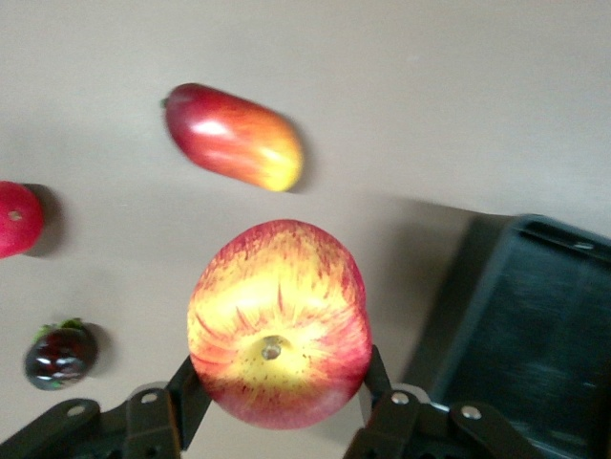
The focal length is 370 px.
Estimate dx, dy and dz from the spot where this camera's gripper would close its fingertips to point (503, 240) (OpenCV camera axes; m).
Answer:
(0.127, -0.058, 0.055)

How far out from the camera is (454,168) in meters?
0.310

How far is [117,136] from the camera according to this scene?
13.64 inches

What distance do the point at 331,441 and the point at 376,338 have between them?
120 mm

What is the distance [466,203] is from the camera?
0.313 meters

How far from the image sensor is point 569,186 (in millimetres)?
300

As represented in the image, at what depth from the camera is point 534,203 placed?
30.7 cm

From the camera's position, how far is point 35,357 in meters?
0.346

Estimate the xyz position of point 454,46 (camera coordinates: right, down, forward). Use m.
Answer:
(0.117, -0.150, 0.294)

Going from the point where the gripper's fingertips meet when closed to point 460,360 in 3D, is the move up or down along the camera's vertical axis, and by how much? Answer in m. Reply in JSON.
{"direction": "down", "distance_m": 0.053}

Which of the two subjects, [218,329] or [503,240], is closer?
[218,329]

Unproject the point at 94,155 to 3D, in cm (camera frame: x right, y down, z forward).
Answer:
(-20.6, -7.5, 35.3)

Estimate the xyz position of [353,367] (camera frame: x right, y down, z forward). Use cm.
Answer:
(1.5, 4.5, 12.4)

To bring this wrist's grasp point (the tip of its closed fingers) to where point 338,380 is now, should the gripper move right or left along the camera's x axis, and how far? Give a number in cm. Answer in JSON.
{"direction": "right", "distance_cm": 2.0}

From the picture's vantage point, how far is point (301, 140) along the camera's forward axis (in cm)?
32.3

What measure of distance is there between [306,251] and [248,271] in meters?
0.021

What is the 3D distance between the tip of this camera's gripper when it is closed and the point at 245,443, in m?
0.276

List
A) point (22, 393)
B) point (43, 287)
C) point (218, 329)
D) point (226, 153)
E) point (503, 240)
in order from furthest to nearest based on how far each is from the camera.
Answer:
point (22, 393) → point (43, 287) → point (226, 153) → point (503, 240) → point (218, 329)

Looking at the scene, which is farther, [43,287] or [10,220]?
[43,287]

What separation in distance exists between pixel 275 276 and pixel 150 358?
0.329m

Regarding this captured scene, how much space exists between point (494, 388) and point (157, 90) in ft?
1.343

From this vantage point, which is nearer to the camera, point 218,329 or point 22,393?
point 218,329

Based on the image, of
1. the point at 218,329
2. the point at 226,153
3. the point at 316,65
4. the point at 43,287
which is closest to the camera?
the point at 218,329

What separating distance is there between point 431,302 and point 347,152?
15.3 centimetres

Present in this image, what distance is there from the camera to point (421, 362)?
12.27 inches

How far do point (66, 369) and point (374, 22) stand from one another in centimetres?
41.6

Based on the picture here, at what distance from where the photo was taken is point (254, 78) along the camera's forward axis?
1.050 ft
